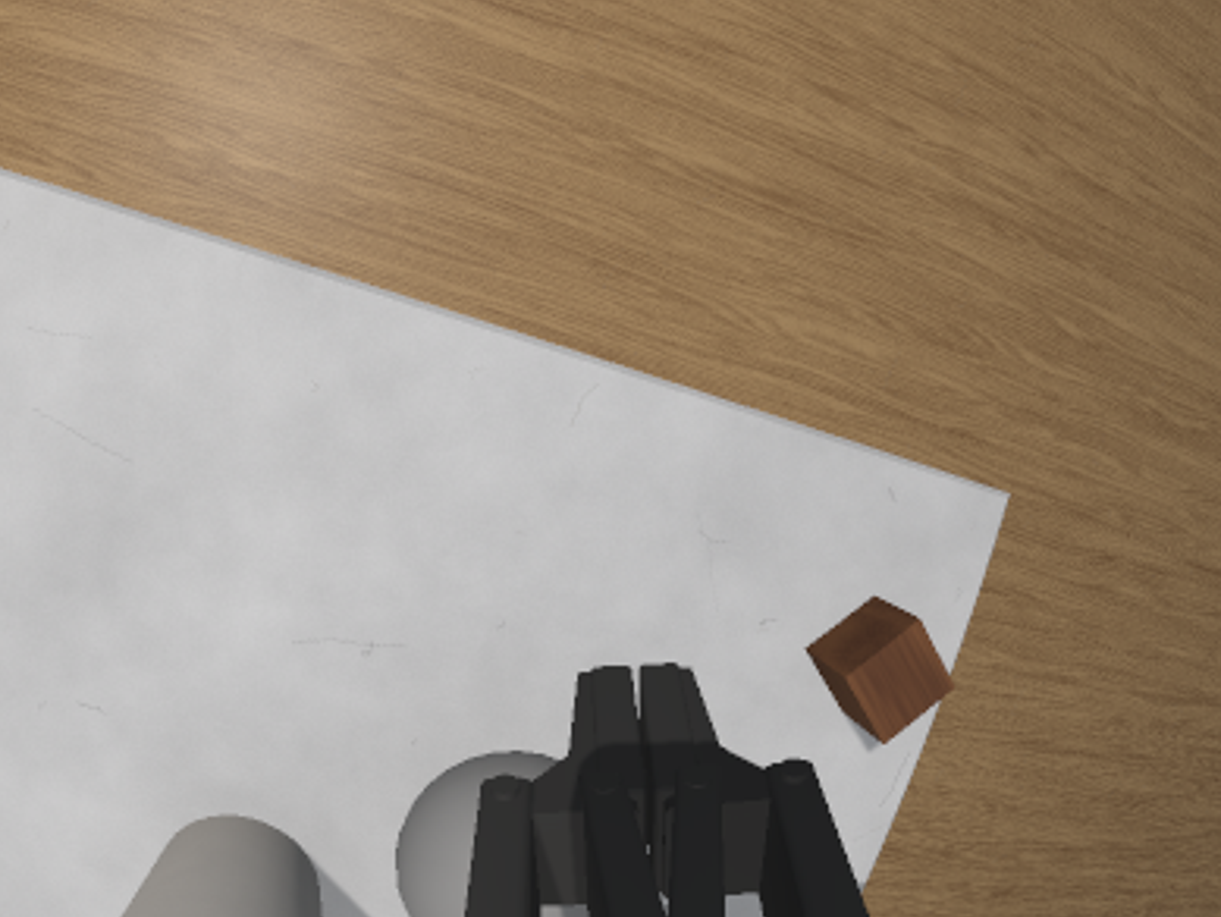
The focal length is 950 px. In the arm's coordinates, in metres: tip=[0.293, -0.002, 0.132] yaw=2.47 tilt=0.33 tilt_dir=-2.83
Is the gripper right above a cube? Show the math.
Cube: pixel (880, 667)
Where the gripper would land: (547, 585)
Gap right in the image: about 0.092 m
Gap up in the image: about -0.027 m
Image right, in the arm's axes = (cos(yaw), sin(yaw)) = (cos(2.47), sin(2.47)) = (-0.783, 0.622)
Image up, in the arm's axes = (-sin(yaw), cos(yaw)) = (-0.622, -0.783)
Move = gap right * image right + gap up * image up = 0.092 * (-0.783, 0.622) + (-0.027) * (-0.622, -0.783) = (-0.055, 0.078) m
Goal = tip + move = (0.293, -0.002) + (-0.055, 0.078) = (0.238, 0.076) m
Length of the move = sqrt((-0.055)^2 + 0.078^2) = 0.095 m
Lined up (within 0.02 m)? 0.095 >= 0.02, so no
